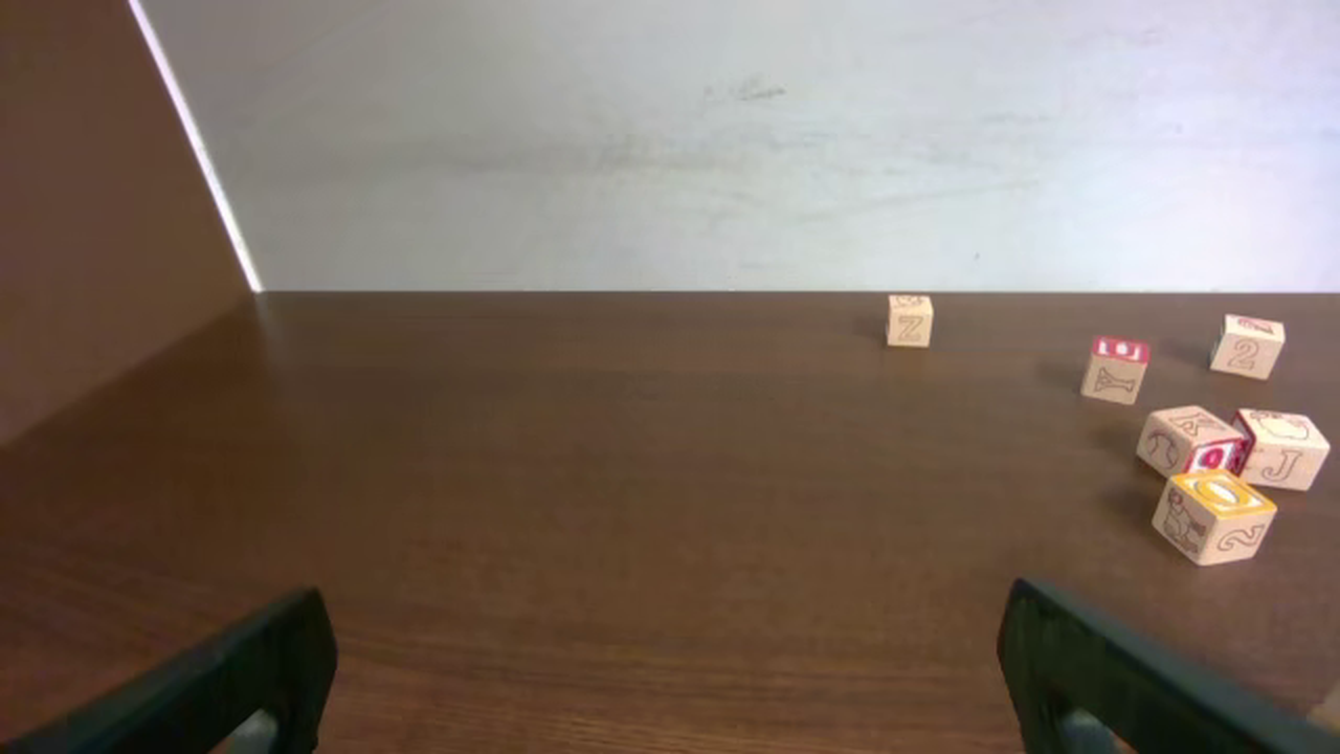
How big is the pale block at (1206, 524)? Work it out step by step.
Actual span ≈ 4.4 cm
Endpoints: (1186, 556), (1238, 477)
Apparent span = √((1238 − 1186)² + (556 − 477)²) = 95 px
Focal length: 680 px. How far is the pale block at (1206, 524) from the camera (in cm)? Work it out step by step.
Depth = focal length × actual span ÷ apparent span = 680 × 4.4 ÷ 95 = 31.5 cm
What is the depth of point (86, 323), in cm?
53.6
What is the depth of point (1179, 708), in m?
0.063
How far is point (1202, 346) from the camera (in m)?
0.484
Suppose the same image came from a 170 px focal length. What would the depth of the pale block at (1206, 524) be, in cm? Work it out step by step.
Depth = focal length × actual span ÷ apparent span = 170 × 4.4 ÷ 95 = 7.9 cm
